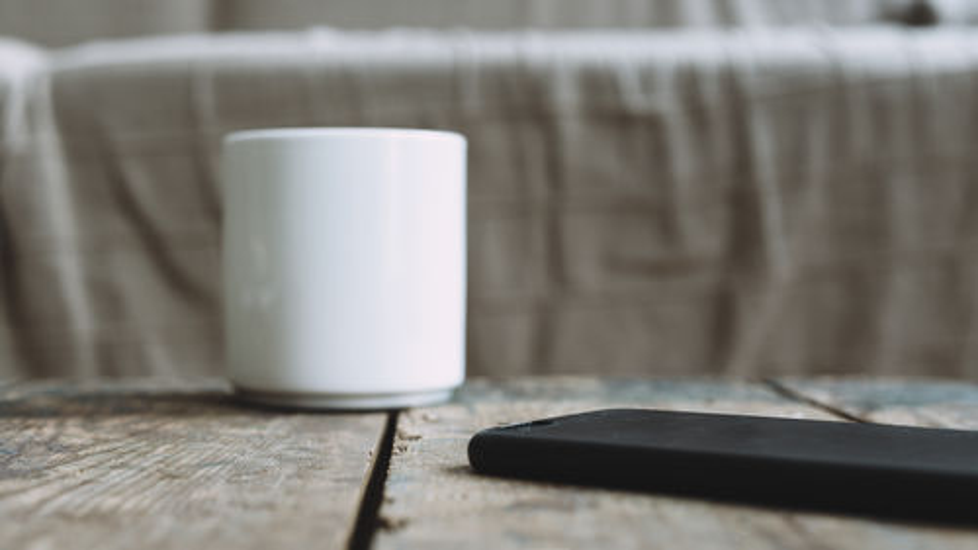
Does the white ceramic mug surpass 100mm in width? (yes/no)
Answer: No
What's the camera depth reading for the mug rim?
Answer: ~583mm
What's the end-to-end length of the mug base?
Answer: ~72mm
